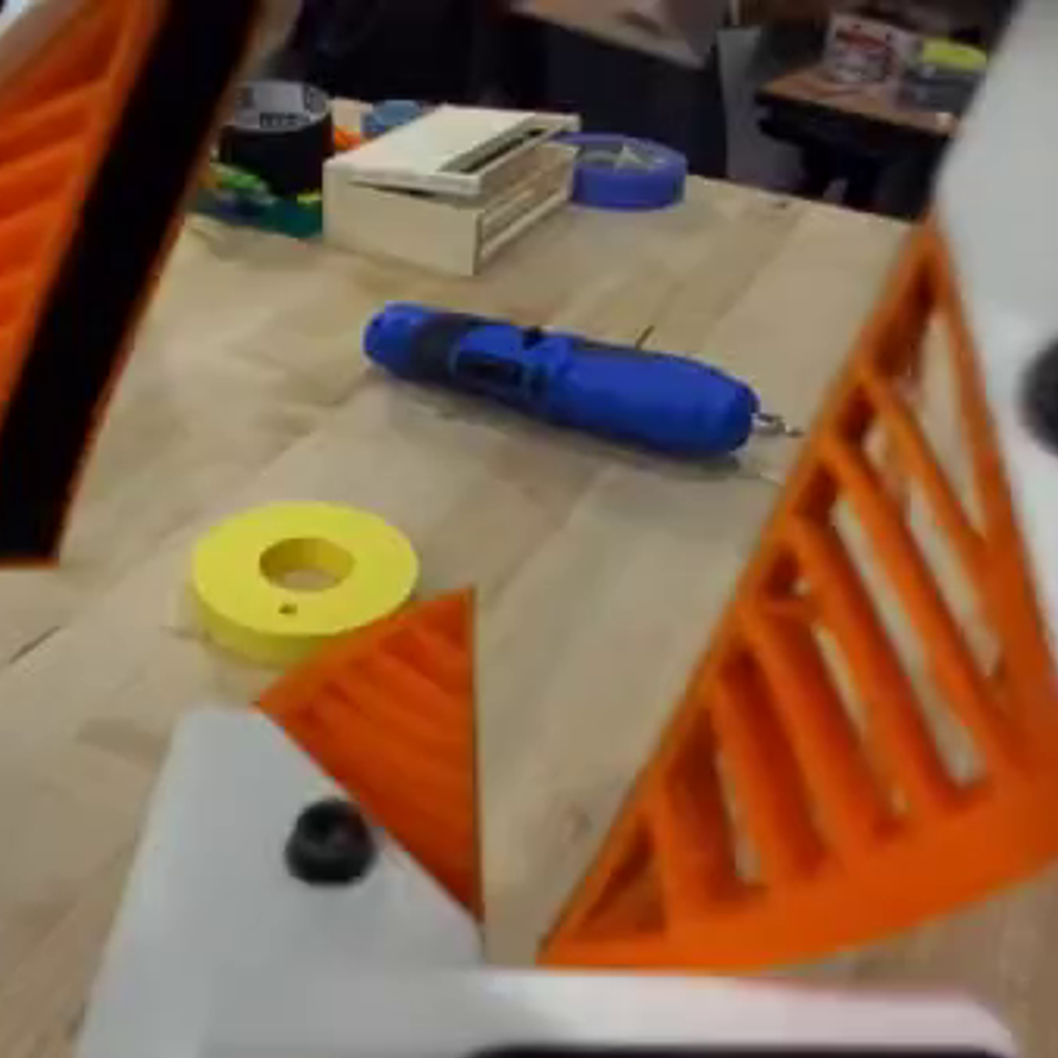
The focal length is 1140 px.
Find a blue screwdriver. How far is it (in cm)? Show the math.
Pixel: (655, 402)
Edge pixels: (368, 328), (765, 428)
Apparent size = sqrt((765 - 368)^2 + (428 - 328)^2) = 409 px
Physical size ≈ 21.1 cm
Distance = focal length * physical size / apparent size = 1140 * 21.1 / 409 = 58.8 cm
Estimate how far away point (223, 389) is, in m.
0.593
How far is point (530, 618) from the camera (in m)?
0.456
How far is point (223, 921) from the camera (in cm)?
11.2
